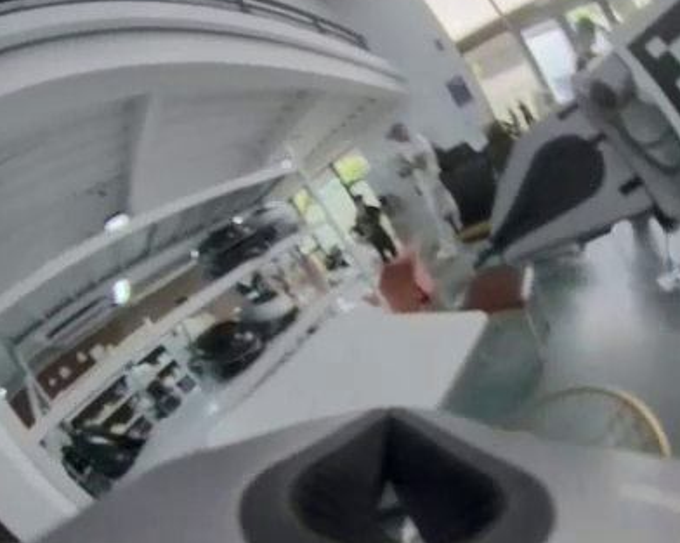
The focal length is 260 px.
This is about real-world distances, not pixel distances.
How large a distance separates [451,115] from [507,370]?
3.907 meters

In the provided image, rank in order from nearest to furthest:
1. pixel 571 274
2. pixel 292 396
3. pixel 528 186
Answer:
pixel 528 186 → pixel 292 396 → pixel 571 274

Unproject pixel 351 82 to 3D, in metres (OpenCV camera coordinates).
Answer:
(0.060, -2.039, 2.486)

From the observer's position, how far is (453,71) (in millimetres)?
3168

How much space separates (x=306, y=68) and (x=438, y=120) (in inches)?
104.30

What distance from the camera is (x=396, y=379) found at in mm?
545

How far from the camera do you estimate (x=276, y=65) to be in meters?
1.666

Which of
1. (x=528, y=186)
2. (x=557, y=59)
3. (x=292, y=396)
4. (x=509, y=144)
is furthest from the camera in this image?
(x=557, y=59)

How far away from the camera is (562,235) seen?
12.5 cm

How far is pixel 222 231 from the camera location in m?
1.371

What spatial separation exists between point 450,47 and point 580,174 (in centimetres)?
461.0

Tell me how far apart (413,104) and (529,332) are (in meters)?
3.973

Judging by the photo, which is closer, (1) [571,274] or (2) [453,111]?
(1) [571,274]

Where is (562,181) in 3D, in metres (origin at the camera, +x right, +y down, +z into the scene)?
(0.165, -0.071, 0.149)

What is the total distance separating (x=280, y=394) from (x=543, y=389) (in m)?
1.137

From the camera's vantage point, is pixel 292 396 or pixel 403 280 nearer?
pixel 292 396

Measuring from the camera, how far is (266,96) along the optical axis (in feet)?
8.092

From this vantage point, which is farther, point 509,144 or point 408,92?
point 408,92

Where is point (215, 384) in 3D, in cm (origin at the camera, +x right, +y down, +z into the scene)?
(-68.8, 60.1, 132.1)

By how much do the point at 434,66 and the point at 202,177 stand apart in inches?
146.41

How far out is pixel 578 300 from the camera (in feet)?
3.857

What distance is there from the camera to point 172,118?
6.254 ft

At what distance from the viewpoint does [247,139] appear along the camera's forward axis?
3.096 m
